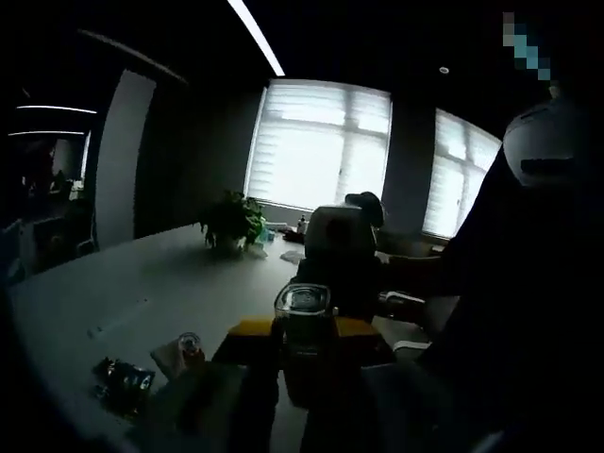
From where the picture was taken, the surface at [272, 311] is about 64.7cm away.
Along the camera's viewing axis, the green potted plant at [231, 222] is 101.8cm out.
Measured from the camera, the counter at [142, 283] is 56.3cm away.
Going straight from the green potted plant at [231, 222] to the surface at [204, 249] covers 25.7cm.
